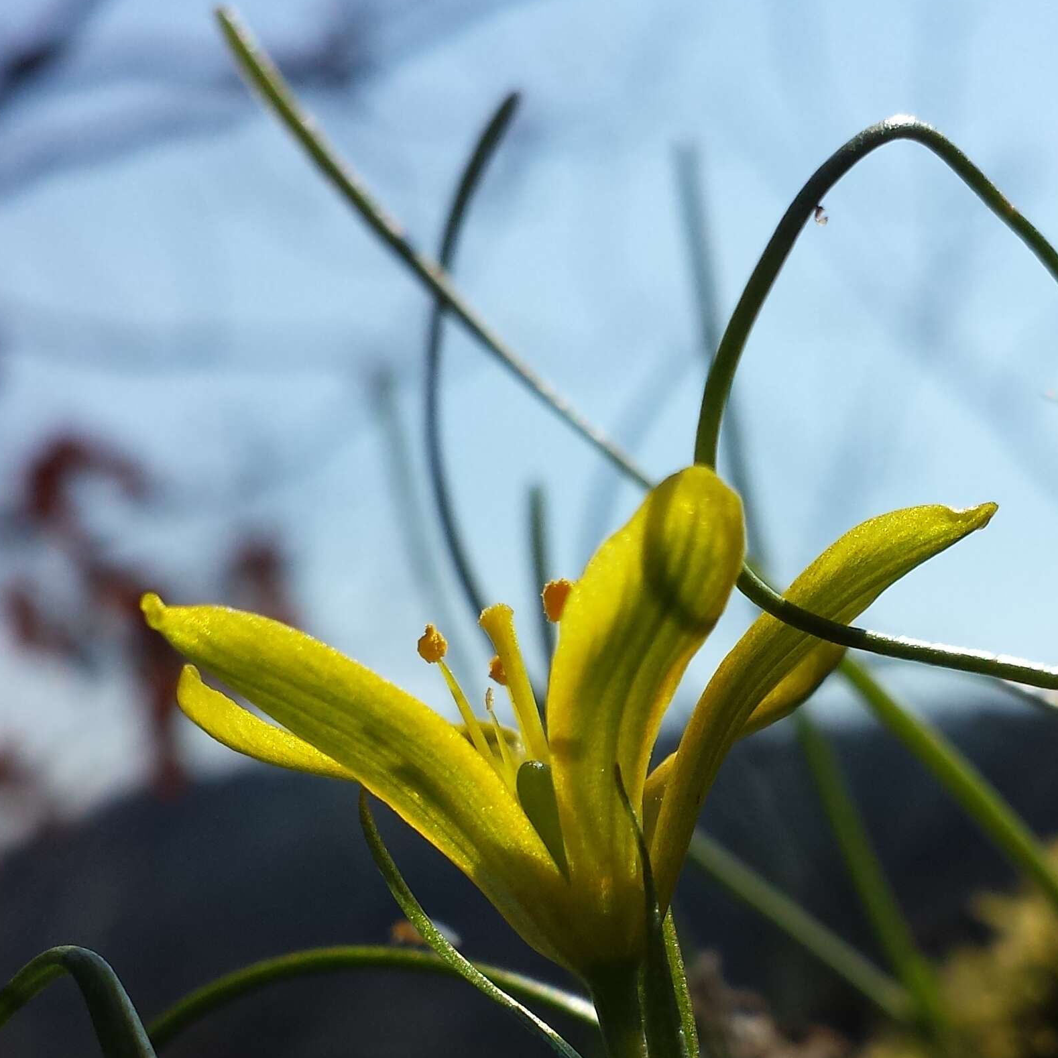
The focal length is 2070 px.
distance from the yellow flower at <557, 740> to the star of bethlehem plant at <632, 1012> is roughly 1.1 centimetres
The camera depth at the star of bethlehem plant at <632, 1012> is 7.2 centimetres.
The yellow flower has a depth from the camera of 6.8 centimetres.
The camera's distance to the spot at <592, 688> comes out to 6.6 centimetres.
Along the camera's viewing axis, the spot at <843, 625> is 6.7 centimetres out.
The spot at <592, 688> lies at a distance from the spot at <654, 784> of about 0.6 centimetres.
